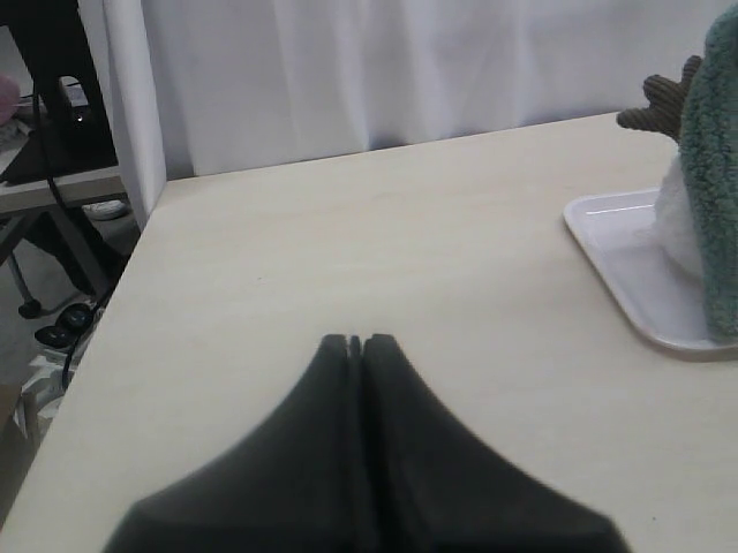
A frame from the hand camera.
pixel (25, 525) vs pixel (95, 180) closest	Pixel (25, 525)
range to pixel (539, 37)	642 millimetres
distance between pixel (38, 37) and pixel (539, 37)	616 millimetres
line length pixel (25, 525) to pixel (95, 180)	514 millimetres
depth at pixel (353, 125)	681 millimetres
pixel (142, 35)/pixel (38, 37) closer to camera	Pixel (142, 35)
